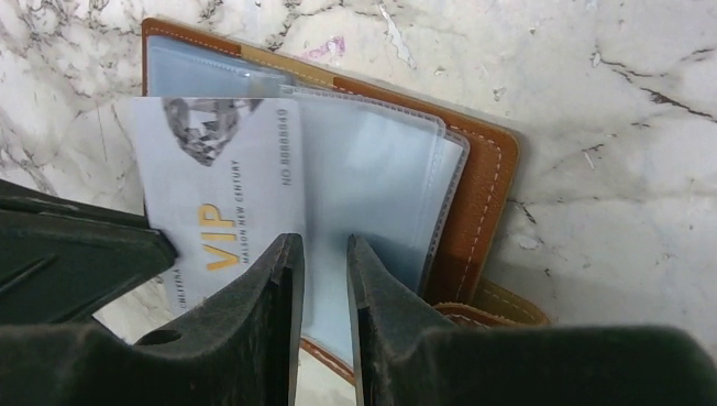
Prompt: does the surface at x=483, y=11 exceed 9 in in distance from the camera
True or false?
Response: False

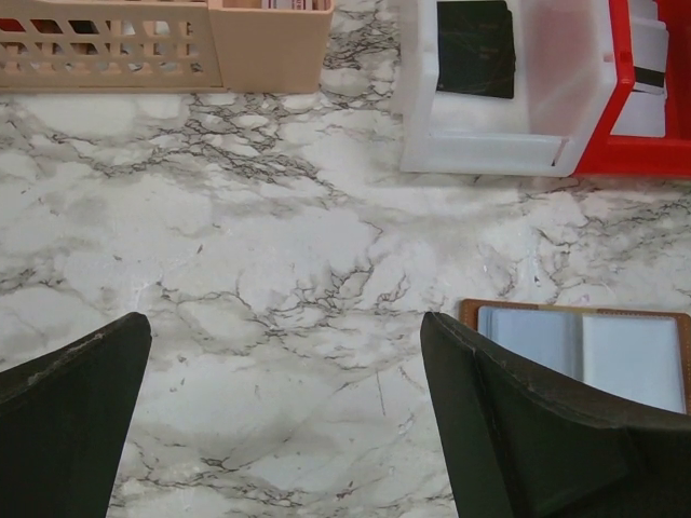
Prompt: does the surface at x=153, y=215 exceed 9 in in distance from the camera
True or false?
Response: True

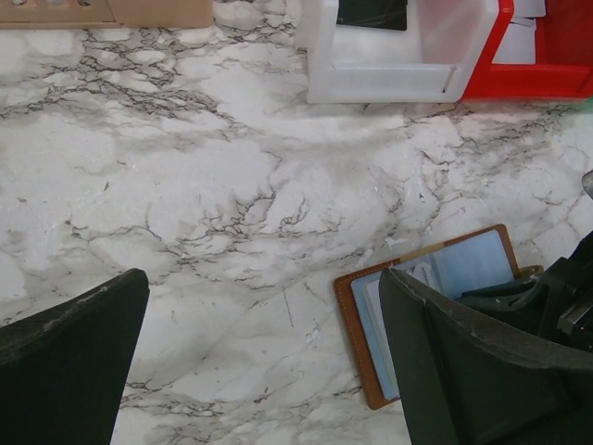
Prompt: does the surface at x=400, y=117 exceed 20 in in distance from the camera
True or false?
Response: False

